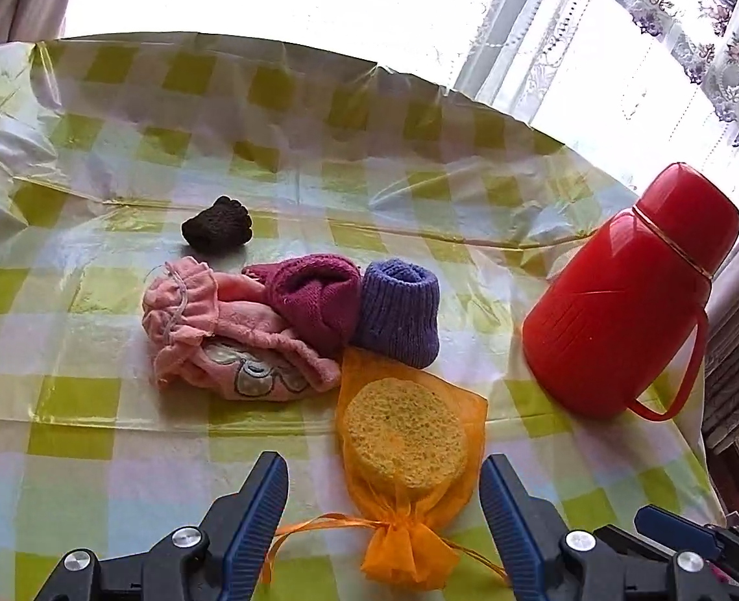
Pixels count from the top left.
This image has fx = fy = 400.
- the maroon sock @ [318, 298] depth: 24.4 cm
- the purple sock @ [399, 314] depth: 25.9 cm
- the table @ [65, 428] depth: 17.1 cm
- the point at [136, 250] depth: 30.2 cm
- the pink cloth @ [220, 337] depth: 22.8 cm
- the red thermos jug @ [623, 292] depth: 26.3 cm
